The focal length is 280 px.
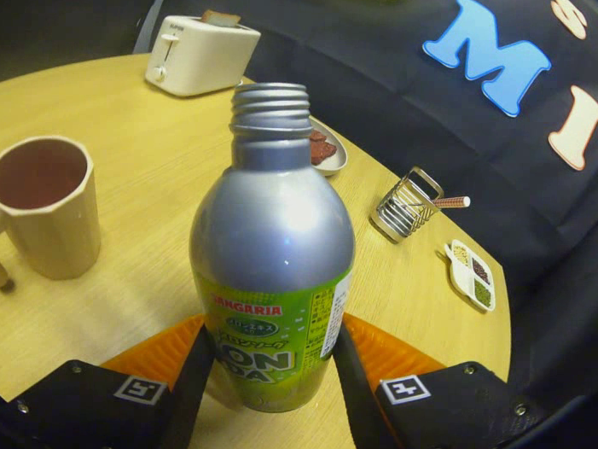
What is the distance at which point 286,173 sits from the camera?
86 mm

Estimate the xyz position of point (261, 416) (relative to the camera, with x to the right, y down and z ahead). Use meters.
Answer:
(-0.026, 0.179, 0.171)

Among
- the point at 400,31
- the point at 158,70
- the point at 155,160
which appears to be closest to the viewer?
the point at 155,160

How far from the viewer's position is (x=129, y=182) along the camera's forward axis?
0.939 ft

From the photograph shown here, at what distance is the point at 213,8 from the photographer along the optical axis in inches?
23.48

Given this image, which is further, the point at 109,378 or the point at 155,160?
the point at 155,160

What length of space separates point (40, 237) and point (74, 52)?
0.957 m

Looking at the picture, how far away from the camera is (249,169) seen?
0.282 feet

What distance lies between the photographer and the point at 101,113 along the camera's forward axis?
0.355 metres

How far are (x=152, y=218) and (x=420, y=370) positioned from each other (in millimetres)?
280

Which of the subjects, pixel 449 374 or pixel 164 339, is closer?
pixel 449 374

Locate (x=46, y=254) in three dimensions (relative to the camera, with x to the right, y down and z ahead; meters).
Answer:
(-0.188, 0.031, 0.145)

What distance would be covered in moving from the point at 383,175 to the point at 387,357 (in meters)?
0.521

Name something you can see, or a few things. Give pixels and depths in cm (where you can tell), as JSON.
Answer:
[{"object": "wire rack", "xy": [407, 206]}, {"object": "beige cup", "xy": [44, 206]}, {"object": "divided white dish", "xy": [473, 276], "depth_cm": 44.2}, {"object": "silver bottle", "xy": [270, 232], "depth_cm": 8.1}, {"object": "white toaster", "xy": [199, 51], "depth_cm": 37.5}, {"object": "orange coaster", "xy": [152, 356], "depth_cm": 9.3}]

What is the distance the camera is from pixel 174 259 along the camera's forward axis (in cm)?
24.7

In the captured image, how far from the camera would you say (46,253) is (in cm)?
14.4

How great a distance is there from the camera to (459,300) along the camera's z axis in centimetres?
40.0

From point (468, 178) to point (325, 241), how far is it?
0.748 metres
